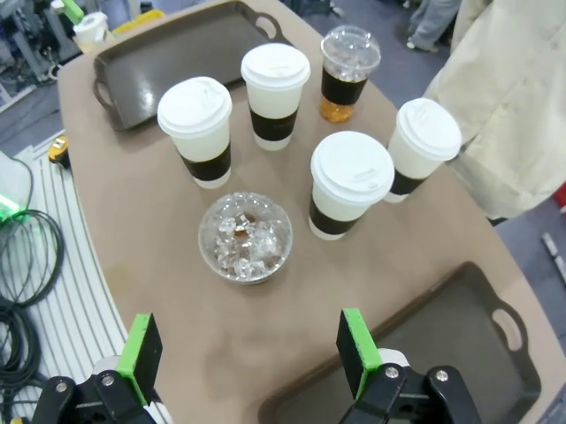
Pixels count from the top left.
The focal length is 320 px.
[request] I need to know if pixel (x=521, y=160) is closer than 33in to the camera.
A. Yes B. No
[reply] A.
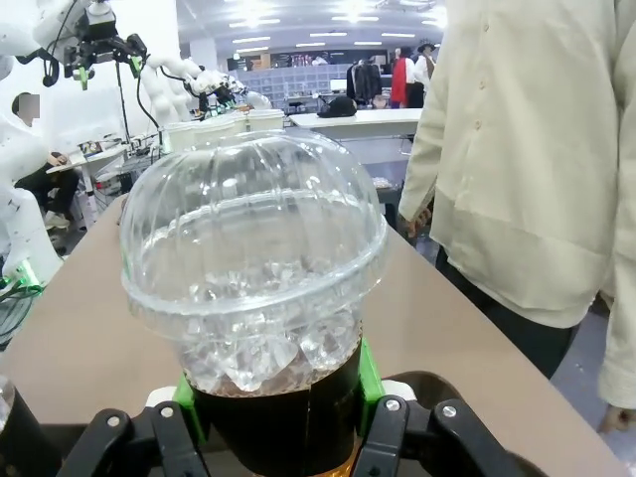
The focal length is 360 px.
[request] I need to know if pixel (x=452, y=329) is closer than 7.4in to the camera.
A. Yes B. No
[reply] B.
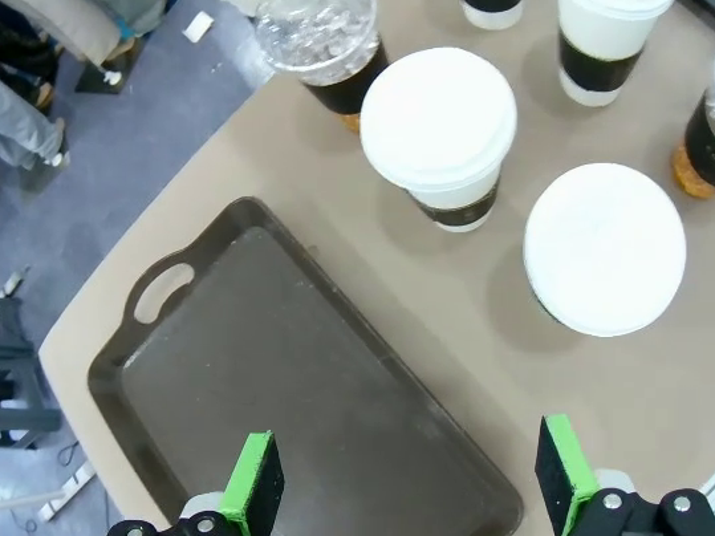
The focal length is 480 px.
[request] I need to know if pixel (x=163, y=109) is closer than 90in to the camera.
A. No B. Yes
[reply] B.
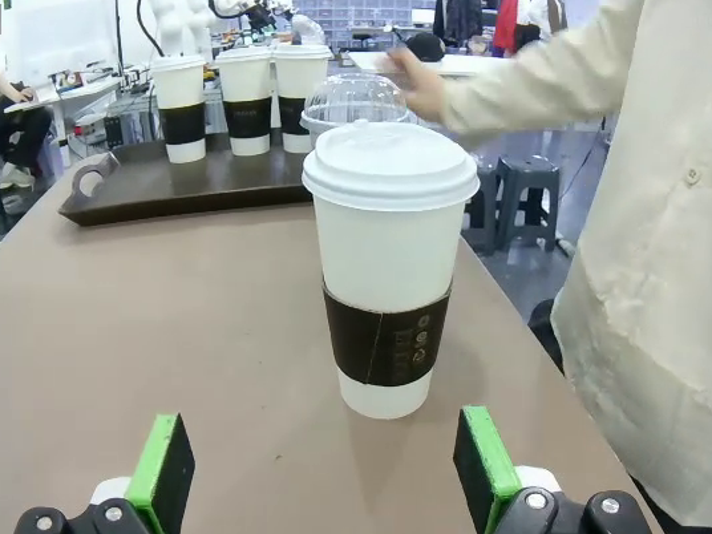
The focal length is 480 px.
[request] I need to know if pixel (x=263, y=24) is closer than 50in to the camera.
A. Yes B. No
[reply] B.
